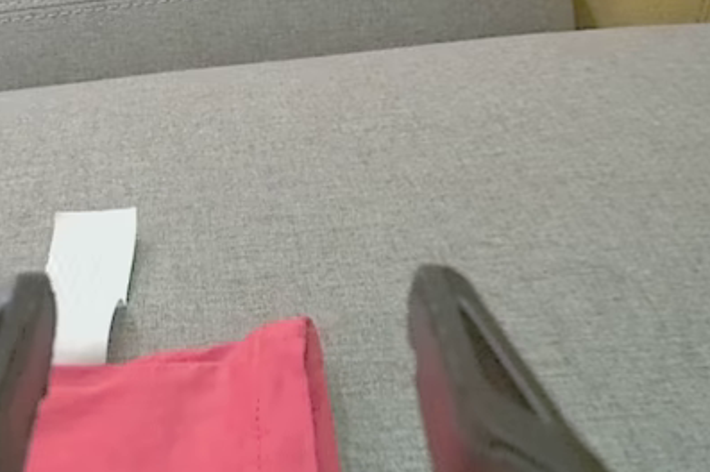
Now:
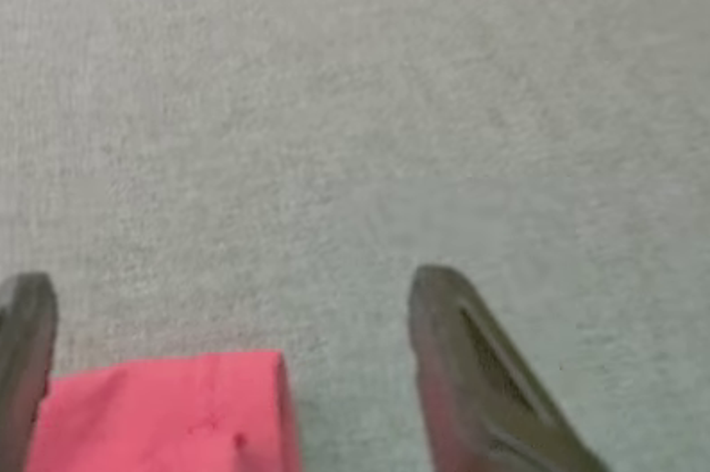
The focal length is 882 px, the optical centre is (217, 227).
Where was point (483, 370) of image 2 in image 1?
on the gripper
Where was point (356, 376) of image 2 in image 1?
out of view
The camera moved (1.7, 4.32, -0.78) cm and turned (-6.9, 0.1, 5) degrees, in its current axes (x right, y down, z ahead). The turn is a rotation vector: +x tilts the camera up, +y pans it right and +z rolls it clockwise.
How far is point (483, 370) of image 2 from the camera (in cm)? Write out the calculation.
In image 1: it moves with the camera, so can't triangulate
Depth by eye ~ 8.9 cm
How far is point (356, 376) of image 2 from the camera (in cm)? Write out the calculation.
In image 1: out of view, so can't triangulate
Depth by eye ~ 17.5 cm
